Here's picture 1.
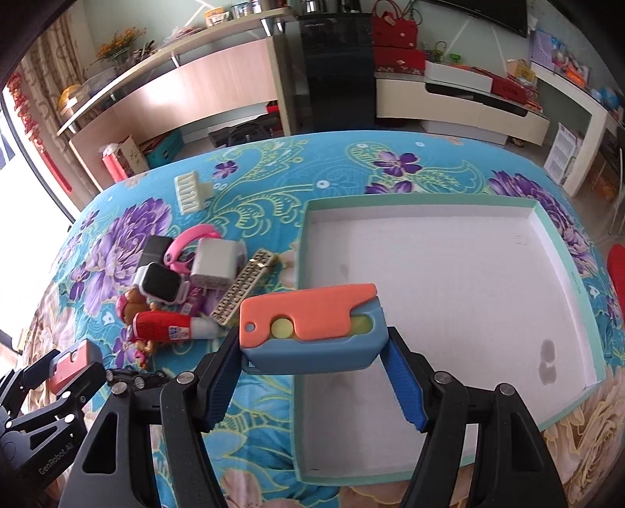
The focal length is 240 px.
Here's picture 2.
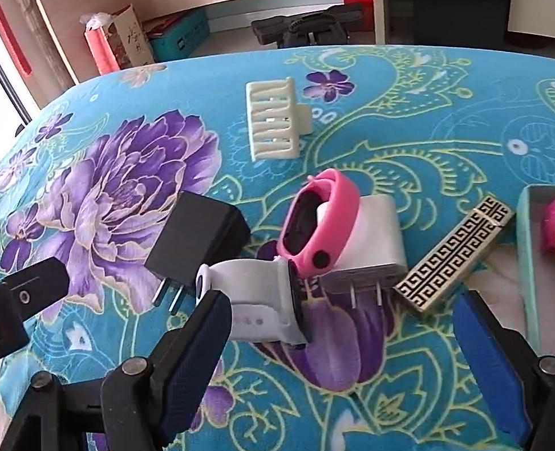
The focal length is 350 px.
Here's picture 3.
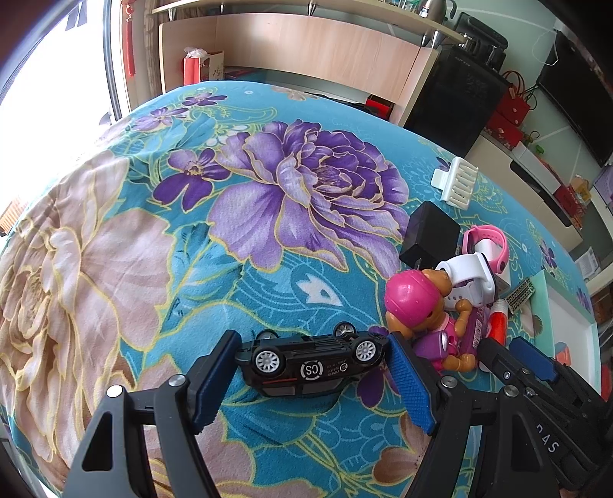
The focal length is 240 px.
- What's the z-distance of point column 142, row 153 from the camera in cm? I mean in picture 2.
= 28.9
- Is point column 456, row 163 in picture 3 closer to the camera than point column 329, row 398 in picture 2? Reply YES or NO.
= NO
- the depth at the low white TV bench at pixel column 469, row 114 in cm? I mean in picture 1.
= 91.9
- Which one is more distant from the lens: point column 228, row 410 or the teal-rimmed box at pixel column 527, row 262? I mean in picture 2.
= point column 228, row 410
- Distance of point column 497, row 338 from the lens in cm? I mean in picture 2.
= 7.4
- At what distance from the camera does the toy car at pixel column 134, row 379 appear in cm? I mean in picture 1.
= 14.2
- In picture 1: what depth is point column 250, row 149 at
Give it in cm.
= 34.2
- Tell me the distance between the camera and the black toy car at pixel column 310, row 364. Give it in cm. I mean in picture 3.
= 9.4
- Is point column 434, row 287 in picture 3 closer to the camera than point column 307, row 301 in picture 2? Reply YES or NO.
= YES
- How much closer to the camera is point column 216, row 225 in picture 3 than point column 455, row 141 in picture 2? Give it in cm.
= 5.3
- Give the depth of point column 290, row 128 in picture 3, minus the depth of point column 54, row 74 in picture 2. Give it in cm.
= -96.0
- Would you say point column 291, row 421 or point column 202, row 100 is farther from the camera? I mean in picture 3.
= point column 202, row 100
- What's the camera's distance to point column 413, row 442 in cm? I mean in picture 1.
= 12.5
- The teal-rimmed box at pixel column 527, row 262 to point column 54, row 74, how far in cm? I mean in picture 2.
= 167.1
